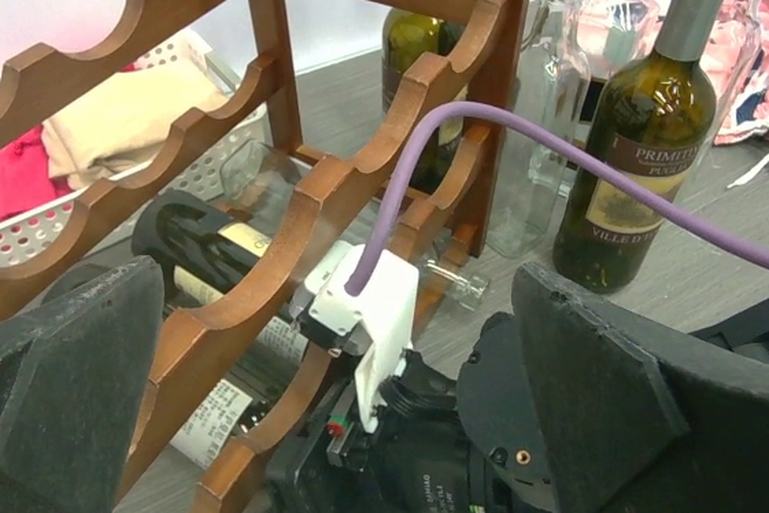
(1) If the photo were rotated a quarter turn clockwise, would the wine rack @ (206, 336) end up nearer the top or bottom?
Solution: top
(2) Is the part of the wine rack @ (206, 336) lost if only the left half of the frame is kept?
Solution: no
